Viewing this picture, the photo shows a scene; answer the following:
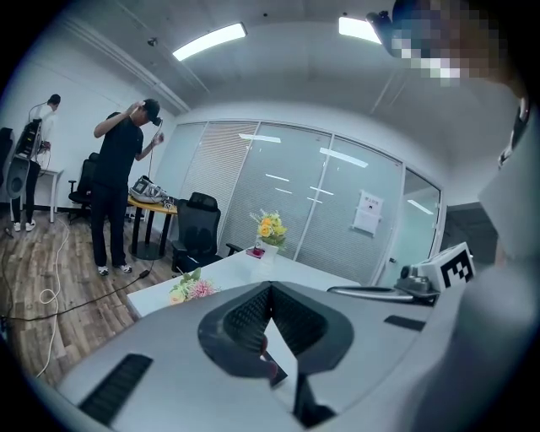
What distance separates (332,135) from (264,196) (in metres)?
1.222

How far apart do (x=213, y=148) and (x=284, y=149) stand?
1.186 meters

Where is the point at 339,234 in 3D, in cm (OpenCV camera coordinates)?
(82.0, 19.9, 134.7)

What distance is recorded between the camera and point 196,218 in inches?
49.41

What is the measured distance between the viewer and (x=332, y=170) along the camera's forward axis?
4.606ft

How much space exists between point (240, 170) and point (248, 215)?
64.7 cm

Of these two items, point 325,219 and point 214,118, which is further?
point 214,118

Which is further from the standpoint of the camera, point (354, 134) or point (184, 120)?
point (184, 120)

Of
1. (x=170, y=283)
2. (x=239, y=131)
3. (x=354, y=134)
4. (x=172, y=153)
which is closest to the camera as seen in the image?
(x=170, y=283)

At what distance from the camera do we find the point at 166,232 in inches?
60.88

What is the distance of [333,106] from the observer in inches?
56.16

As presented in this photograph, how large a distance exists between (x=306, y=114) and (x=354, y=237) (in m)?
1.817

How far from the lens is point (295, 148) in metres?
1.532

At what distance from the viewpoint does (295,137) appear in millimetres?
1543

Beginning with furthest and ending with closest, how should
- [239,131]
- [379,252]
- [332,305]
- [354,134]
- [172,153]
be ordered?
[172,153], [239,131], [354,134], [379,252], [332,305]

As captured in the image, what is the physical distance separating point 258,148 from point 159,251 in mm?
2100

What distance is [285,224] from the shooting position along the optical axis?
1.511 metres

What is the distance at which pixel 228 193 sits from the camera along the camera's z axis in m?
1.740

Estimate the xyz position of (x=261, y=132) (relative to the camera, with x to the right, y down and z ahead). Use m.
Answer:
(-0.106, -1.241, 1.676)

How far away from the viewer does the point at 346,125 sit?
1.379m

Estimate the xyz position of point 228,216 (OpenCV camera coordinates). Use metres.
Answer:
(-0.553, -0.007, 1.712)

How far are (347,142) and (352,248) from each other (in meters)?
1.348

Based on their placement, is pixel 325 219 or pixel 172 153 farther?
pixel 172 153
